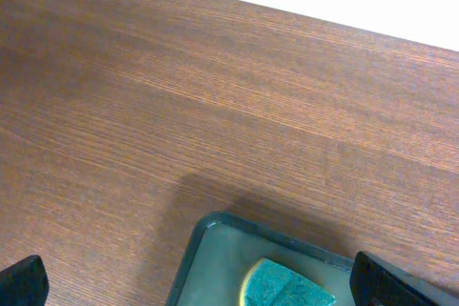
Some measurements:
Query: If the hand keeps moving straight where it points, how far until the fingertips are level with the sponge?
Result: approx. 115 mm
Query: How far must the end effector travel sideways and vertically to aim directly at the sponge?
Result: right 72 mm and down 152 mm
